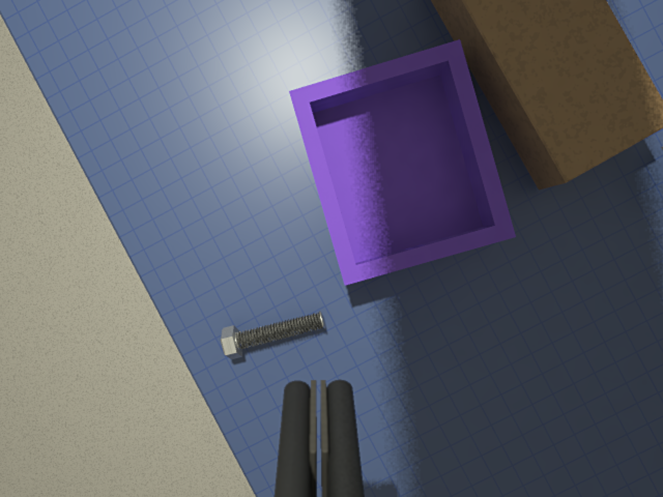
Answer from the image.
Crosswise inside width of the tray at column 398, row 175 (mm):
71 millimeters
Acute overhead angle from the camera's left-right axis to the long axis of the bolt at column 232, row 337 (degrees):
14 deg
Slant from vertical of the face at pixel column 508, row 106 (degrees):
0 deg
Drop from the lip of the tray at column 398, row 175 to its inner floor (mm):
19 millimeters
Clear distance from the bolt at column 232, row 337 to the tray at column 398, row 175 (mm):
21 millimeters
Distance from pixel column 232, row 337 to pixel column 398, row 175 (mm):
124 millimeters
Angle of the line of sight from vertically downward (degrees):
2 deg
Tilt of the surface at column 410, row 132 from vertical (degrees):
90 deg
